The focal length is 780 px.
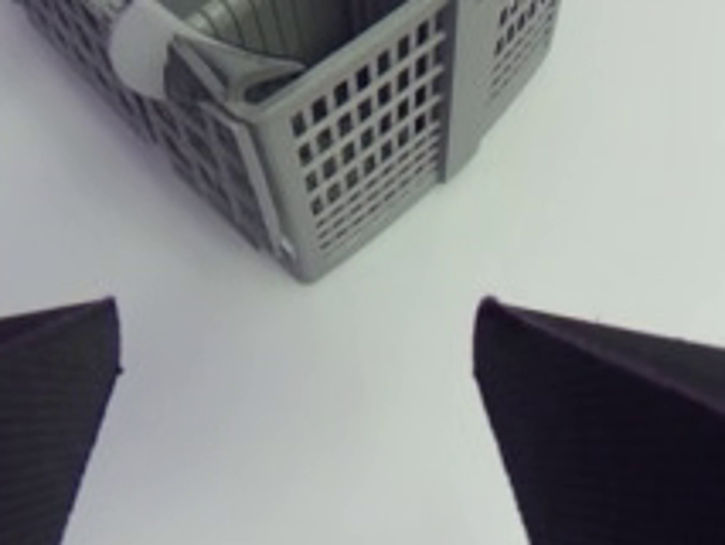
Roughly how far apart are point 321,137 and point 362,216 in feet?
0.197

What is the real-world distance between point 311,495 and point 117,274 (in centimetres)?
11.1

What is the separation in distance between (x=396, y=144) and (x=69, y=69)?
0.171m

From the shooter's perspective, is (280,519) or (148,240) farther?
(148,240)

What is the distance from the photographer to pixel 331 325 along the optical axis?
0.900ft

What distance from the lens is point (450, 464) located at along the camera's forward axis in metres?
0.254

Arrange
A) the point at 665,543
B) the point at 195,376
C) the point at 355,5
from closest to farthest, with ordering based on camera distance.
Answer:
the point at 665,543 < the point at 355,5 < the point at 195,376

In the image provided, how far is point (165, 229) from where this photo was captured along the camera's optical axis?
0.958 ft

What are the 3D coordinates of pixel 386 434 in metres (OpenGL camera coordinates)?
(0.008, -0.055, -0.259)

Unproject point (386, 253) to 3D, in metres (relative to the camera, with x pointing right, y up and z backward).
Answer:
(0.009, 0.007, -0.284)

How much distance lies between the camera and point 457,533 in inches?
9.64

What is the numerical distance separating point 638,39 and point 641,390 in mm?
282

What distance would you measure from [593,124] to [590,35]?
46mm

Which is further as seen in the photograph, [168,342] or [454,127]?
[168,342]

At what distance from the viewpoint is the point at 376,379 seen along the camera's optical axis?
266mm

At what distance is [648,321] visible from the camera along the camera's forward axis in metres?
0.266

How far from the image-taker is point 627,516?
73 millimetres

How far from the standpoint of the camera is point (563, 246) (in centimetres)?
27.9

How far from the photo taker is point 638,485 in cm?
7.1

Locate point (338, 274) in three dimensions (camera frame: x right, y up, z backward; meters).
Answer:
(-0.009, -0.001, -0.281)

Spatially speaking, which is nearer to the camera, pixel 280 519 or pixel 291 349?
pixel 280 519

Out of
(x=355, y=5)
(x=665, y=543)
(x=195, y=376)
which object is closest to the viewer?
(x=665, y=543)

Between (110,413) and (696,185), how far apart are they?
0.775 ft
